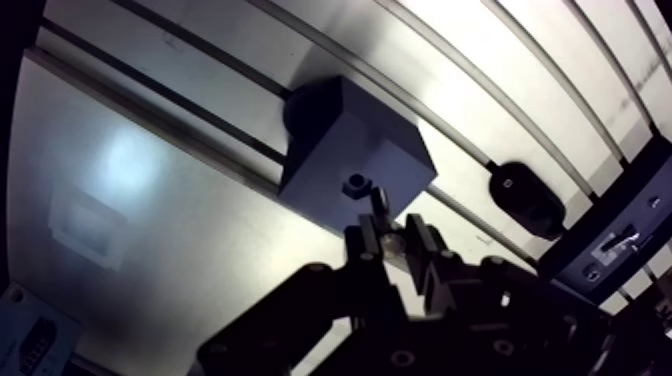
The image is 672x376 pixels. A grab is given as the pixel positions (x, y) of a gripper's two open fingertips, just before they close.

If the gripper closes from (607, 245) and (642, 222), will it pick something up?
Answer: No

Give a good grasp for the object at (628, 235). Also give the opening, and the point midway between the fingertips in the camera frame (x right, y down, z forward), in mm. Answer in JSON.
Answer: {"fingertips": [[617, 229], [619, 251]], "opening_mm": 41, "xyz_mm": [342, 56, 343]}

